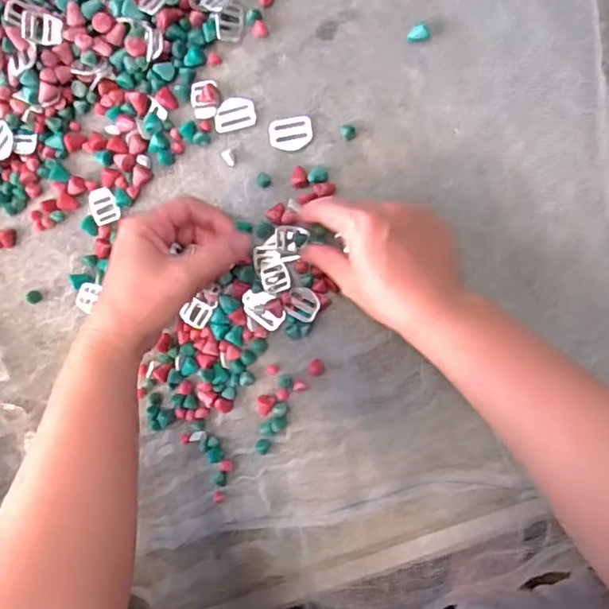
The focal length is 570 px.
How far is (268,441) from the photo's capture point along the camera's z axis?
18.11 inches

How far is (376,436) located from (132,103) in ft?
1.068

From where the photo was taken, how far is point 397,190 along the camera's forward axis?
0.437 meters

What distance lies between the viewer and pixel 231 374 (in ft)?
1.508

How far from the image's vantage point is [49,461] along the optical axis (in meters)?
0.315

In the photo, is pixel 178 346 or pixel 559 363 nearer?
pixel 559 363

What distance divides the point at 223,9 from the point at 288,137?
0.350 ft

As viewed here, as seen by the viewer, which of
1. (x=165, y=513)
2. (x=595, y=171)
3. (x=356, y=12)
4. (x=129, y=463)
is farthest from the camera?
(x=165, y=513)

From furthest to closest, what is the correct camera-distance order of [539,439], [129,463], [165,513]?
[165,513] → [129,463] → [539,439]

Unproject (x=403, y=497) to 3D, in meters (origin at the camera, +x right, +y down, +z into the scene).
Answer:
(0.076, 0.149, 0.438)

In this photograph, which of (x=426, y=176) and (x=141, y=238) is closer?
(x=141, y=238)

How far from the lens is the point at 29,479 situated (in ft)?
1.029

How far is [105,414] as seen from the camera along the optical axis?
1.105ft

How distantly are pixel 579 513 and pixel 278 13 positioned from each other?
0.396 metres

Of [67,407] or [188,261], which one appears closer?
[67,407]

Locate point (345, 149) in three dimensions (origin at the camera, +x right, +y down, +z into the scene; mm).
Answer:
(32, -120, 440)

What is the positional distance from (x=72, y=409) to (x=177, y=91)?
0.851 feet

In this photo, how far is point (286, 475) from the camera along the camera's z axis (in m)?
0.459

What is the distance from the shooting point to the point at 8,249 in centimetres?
48.1

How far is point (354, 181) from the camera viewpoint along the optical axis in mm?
441

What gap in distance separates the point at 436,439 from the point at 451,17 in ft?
1.030

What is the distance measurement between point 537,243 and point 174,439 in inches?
12.89

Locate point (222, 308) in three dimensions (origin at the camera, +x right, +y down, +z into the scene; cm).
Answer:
(-6.6, 0.3, 45.3)
